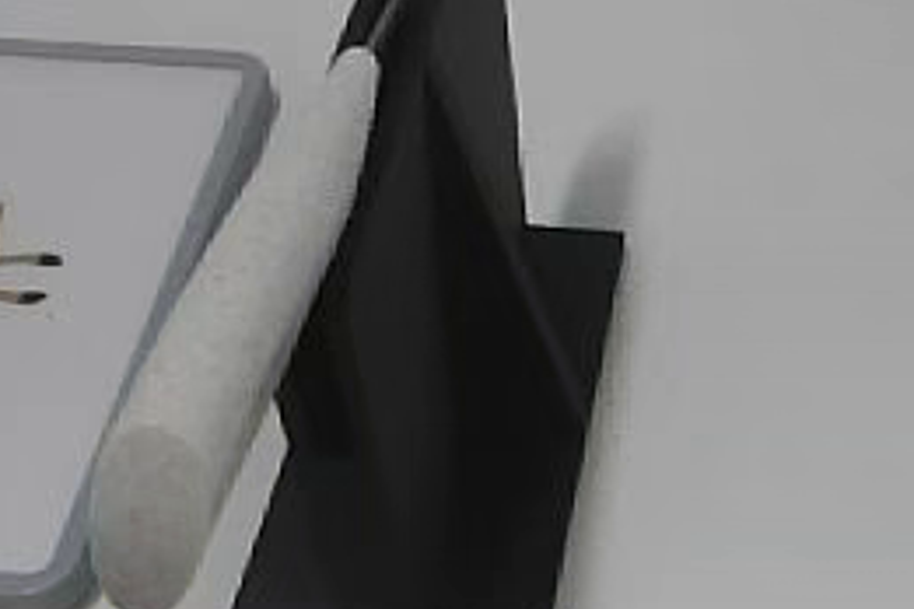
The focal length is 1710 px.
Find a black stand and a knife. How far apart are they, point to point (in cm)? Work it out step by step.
Black stand: pixel (428, 463), depth ~ 41.2 cm
Knife: pixel (239, 341), depth ~ 28.5 cm
Offset across the image ~ 1.9 cm
Depth offset = 41.2 - 28.5 = 12.7 cm
Straight-line distance = sqrt(offset across the image**2 + depth offset**2) = sqrt(1.9**2 + 12.7**2) = 12.8 cm
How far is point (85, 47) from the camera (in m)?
0.558
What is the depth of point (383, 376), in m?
0.368
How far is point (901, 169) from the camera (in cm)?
52.9
